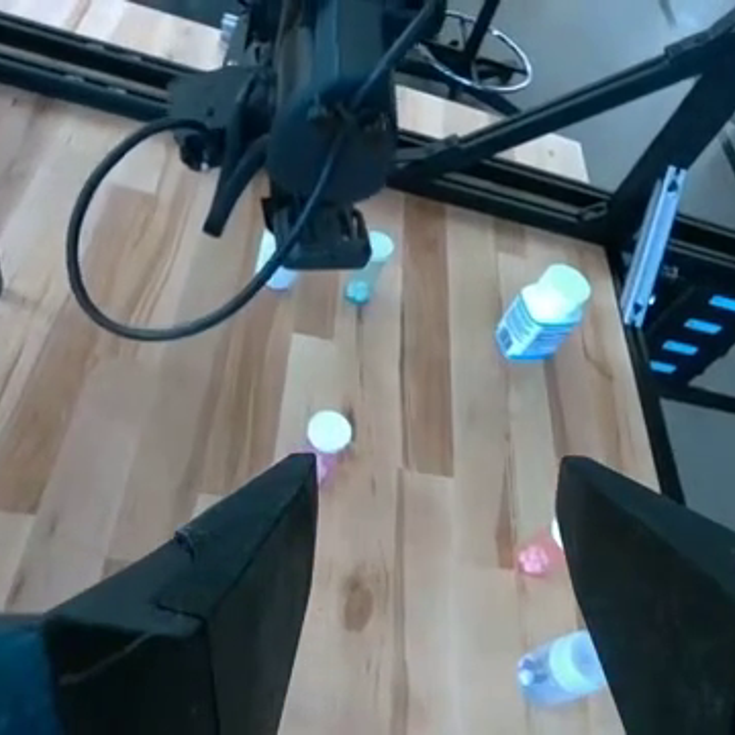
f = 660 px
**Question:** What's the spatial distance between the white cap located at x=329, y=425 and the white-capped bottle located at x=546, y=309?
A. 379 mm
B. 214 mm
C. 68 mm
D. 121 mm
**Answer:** B

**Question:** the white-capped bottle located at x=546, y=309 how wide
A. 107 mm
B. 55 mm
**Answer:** B

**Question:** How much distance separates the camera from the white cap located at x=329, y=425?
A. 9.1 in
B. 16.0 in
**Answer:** B

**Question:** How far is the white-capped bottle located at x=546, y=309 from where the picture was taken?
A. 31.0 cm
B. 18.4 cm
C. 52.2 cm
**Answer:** C

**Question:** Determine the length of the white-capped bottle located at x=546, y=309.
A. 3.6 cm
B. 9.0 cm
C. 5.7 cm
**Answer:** B

